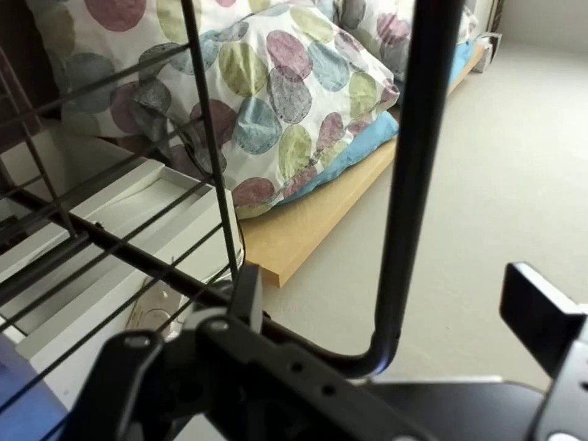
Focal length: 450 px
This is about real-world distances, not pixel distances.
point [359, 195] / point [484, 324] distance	491 mm
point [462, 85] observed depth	2079 mm
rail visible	yes
